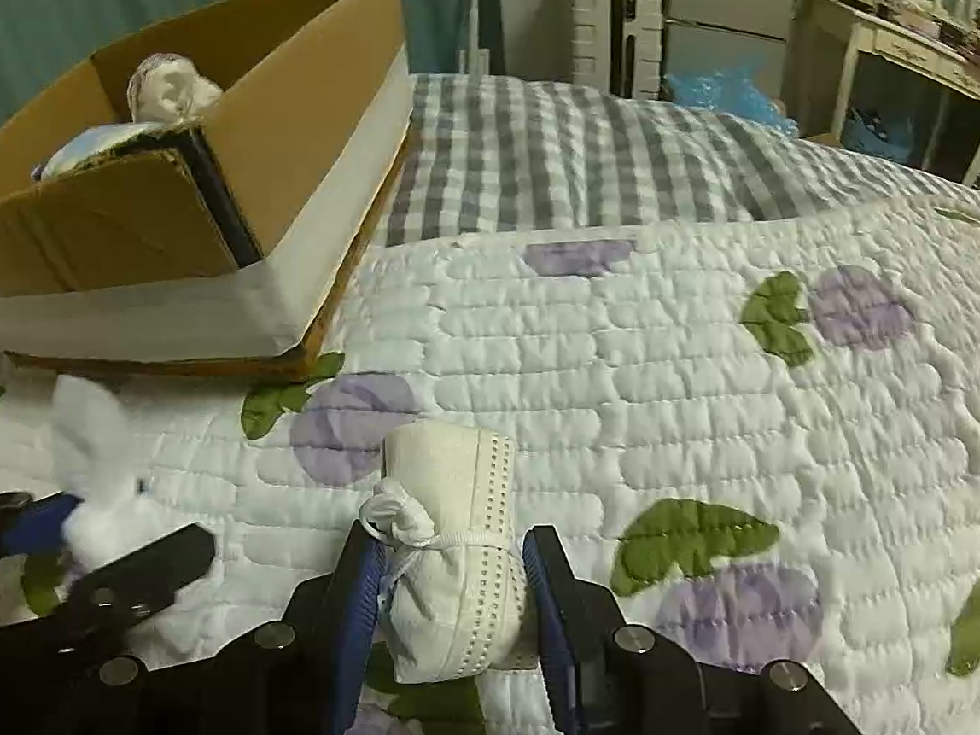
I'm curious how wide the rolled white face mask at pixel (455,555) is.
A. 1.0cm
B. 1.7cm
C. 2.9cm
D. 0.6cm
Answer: C.
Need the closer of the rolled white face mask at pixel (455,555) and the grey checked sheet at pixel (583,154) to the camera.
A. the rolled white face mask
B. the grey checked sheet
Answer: A.
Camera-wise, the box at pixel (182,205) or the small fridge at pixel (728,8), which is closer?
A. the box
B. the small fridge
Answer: A.
